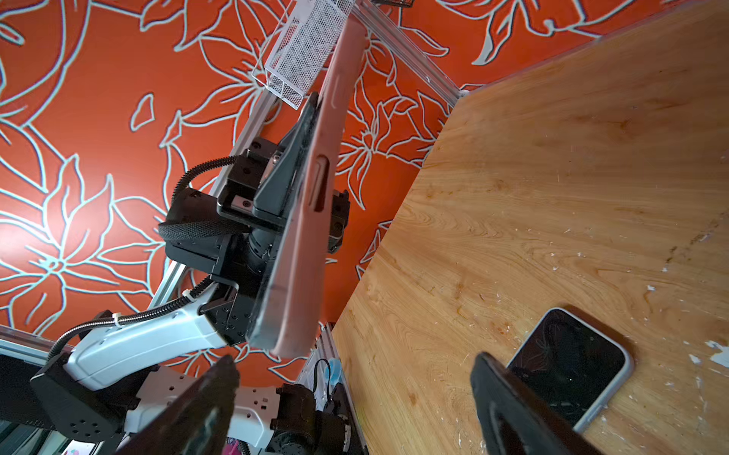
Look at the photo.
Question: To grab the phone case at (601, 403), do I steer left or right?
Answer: right

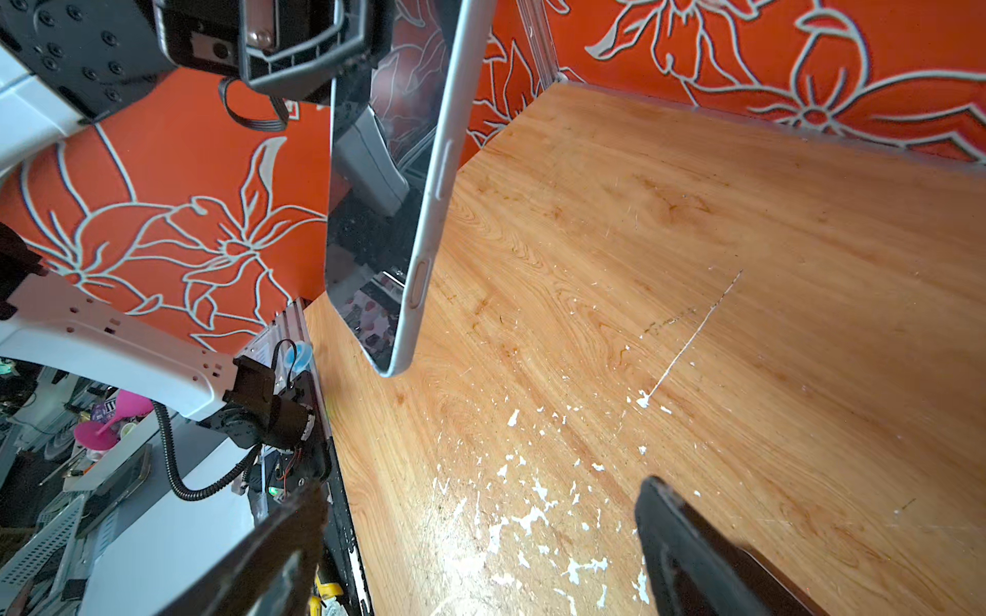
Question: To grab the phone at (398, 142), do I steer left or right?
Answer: left

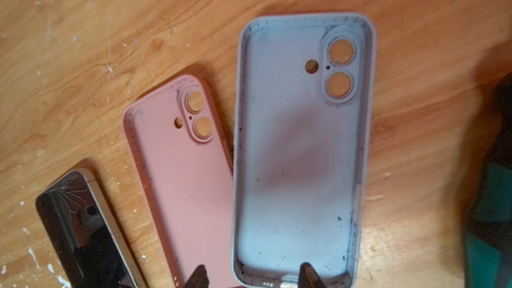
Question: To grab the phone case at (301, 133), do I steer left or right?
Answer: right

